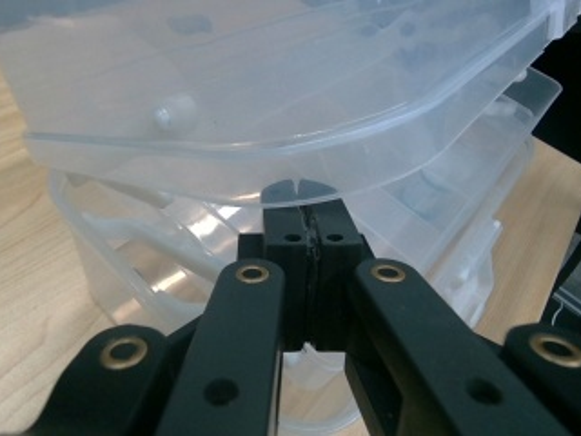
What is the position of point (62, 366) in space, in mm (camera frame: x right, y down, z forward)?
(-136, 88, 225)

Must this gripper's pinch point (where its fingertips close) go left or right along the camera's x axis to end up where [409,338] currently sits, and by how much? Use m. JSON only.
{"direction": "right", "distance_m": 0.020}

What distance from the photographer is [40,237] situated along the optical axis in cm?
27.3

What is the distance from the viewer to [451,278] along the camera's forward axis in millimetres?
218

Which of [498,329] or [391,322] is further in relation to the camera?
[498,329]

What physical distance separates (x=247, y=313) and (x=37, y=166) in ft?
1.056

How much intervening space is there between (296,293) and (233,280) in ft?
0.057

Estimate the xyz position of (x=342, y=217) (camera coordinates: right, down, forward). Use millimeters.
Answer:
(12, 0, 97)

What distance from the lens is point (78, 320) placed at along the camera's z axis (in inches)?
9.60

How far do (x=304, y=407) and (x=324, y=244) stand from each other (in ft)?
0.647

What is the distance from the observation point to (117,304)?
0.243 metres

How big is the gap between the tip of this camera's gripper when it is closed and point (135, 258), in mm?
198

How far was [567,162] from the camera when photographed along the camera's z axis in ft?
1.737

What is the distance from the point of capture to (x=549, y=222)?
1.420ft

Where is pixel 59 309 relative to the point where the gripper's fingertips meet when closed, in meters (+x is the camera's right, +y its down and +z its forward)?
(-0.148, 0.064, 0.137)

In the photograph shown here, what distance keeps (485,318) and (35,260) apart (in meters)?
0.344

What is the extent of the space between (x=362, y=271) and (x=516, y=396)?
0.033 m

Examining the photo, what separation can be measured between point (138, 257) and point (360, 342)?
22.8 centimetres

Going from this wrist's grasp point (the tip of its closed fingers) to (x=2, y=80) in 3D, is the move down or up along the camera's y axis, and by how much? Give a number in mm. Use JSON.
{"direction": "up", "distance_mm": 129}

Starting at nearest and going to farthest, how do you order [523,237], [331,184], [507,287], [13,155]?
[331,184] → [13,155] → [507,287] → [523,237]

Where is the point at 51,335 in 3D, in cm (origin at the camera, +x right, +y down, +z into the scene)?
(-14.8, 7.3, 23.4)

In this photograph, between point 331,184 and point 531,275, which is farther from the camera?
point 531,275

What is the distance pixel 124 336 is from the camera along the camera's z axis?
61 mm

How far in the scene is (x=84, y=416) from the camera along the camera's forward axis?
0.047m

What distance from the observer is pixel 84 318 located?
0.245 meters

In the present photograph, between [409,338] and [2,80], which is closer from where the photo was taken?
[409,338]

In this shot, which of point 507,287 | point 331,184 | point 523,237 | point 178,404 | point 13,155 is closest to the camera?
point 178,404
